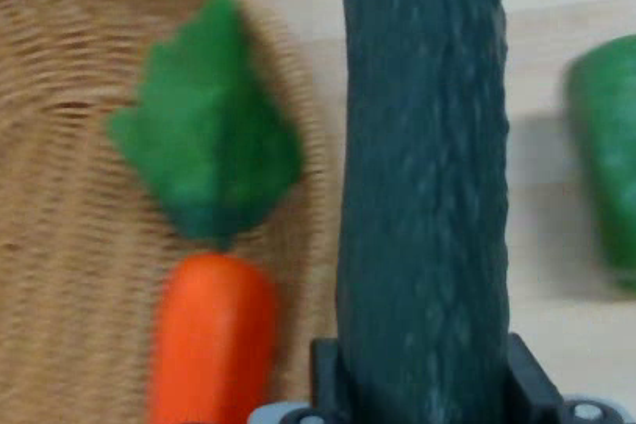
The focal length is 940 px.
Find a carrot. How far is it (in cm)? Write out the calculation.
Location: (214, 354)
Edge pixels: (155, 345), (273, 353)
Size in pixels = √((273 - 155)² + (353 - 345)²) = 118 px
True size ≈ 4.3 cm
Depth = focal length · true size / size in pixels = 940 · 4.3 / 118 = 34.3 cm
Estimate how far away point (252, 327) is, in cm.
33.9
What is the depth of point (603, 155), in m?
0.293
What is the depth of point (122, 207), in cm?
39.7
